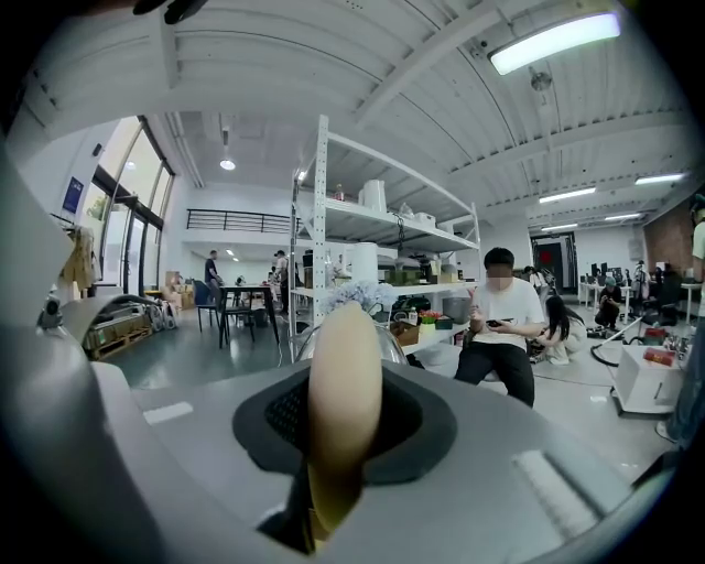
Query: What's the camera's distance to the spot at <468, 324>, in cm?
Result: roughly 142.9 cm
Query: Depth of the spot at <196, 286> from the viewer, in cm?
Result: roughly 211.4 cm
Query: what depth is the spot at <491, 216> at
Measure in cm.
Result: roughly 352.9 cm
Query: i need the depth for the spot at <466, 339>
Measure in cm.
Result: roughly 108.7 cm
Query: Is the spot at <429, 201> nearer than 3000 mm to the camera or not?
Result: yes
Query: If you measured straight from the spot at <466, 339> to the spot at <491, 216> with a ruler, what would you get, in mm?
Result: roughly 4323 mm
